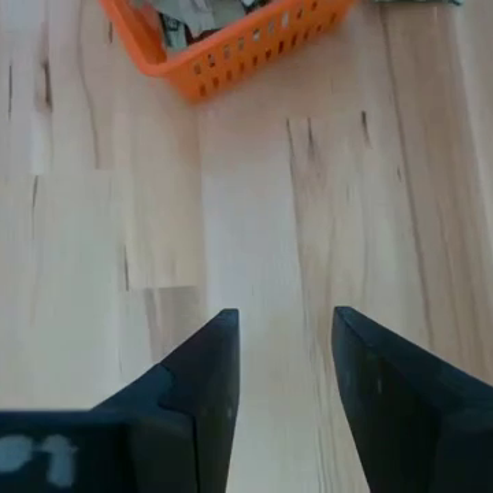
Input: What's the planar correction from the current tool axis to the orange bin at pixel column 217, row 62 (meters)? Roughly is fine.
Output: 0.02 to the left, 0.07 up
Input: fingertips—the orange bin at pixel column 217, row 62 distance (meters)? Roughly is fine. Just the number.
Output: 0.13
